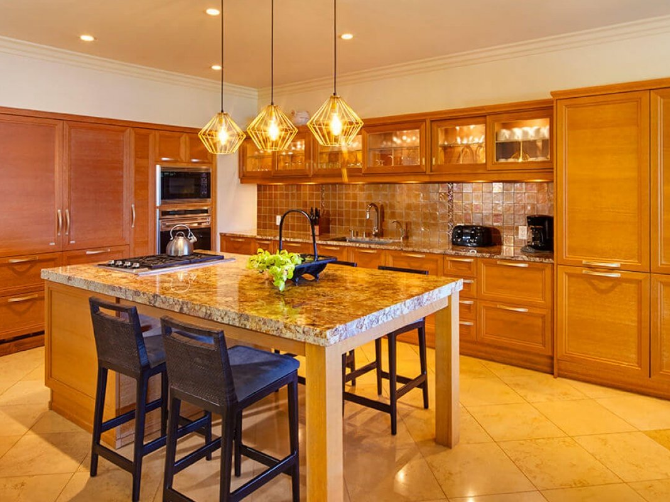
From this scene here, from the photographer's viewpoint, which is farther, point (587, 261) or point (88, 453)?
point (587, 261)

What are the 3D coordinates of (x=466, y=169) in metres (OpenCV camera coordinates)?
(1.12, -0.70, 4.49)

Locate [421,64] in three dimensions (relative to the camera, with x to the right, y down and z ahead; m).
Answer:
(0.82, -1.76, 4.96)

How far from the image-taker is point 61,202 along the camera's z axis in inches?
181

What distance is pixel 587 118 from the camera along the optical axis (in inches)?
142

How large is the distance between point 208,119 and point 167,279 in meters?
3.44

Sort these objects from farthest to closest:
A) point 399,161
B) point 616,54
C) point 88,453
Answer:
point 399,161 > point 616,54 > point 88,453

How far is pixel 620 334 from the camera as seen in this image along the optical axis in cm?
359

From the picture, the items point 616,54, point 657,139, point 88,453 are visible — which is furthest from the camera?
point 616,54

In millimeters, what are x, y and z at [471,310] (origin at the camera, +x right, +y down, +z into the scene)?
(1118, 487, 4325)

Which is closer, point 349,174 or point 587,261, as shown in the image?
point 587,261

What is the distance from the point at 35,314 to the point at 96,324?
263cm

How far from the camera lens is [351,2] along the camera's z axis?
345 centimetres

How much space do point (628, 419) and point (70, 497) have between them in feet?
10.1

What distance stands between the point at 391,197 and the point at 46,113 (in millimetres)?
3255

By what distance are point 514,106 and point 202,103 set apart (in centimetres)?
329

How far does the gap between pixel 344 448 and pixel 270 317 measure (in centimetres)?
120

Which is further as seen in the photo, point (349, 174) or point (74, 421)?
point (349, 174)

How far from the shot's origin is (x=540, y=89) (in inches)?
172

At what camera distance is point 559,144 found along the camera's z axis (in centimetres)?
372

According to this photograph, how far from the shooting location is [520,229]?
15.0 feet

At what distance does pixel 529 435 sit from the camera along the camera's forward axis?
9.77 feet

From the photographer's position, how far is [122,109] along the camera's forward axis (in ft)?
16.5
